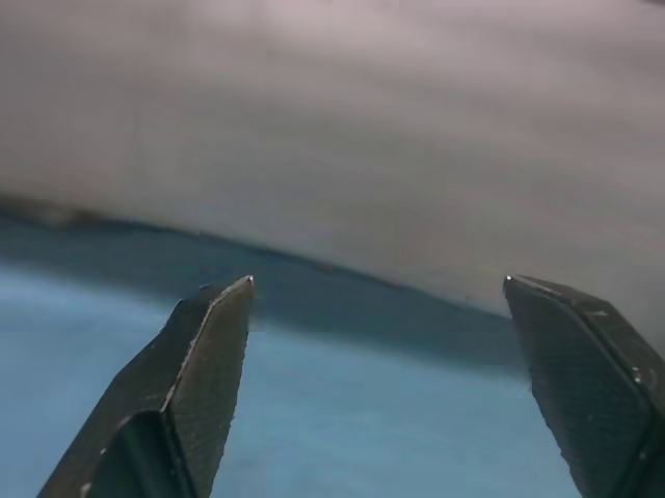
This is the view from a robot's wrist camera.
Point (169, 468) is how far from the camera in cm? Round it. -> About 6 cm.
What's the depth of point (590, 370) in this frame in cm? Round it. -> About 7 cm.
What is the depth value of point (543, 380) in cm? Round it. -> About 8 cm.
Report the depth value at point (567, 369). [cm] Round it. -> About 8 cm.
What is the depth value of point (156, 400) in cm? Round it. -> About 6 cm.
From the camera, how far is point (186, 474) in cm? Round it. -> About 6 cm.
